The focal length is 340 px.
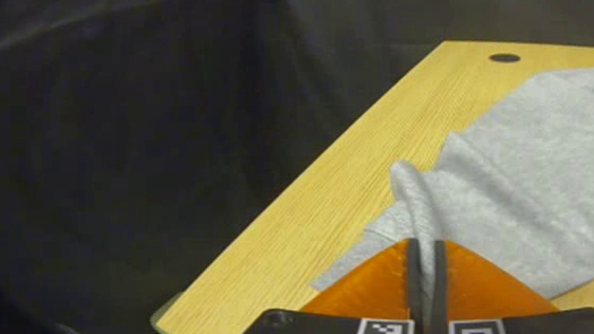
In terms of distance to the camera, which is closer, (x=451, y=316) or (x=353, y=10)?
(x=451, y=316)

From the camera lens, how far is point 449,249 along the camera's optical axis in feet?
0.400

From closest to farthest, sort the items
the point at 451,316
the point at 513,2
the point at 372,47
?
the point at 451,316 → the point at 513,2 → the point at 372,47

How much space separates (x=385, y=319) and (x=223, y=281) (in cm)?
17.7

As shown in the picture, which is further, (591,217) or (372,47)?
(372,47)

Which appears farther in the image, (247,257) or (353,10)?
(353,10)

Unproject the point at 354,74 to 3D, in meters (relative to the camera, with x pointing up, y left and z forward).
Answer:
(0.249, -0.130, 0.768)

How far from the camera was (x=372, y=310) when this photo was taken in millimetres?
92

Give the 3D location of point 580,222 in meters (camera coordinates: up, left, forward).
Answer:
(-0.048, -0.169, 0.153)

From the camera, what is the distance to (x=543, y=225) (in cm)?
16.3

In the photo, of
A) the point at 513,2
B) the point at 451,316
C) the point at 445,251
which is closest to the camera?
the point at 451,316

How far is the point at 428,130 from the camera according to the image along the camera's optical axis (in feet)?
1.082

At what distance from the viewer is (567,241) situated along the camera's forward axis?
0.149 metres

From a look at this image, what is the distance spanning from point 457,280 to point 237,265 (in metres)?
0.177

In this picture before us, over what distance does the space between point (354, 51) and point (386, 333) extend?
75.0cm

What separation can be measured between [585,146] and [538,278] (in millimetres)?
159

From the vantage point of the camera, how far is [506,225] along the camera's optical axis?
0.583 ft

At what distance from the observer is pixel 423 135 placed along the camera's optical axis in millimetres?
324

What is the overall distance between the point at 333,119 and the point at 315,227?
653 millimetres

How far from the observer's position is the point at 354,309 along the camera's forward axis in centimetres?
9.4

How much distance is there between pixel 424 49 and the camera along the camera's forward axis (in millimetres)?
658

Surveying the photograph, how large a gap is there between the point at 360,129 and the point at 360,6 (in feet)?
1.485

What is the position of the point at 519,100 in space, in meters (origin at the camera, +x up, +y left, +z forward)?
(0.078, -0.234, 0.295)
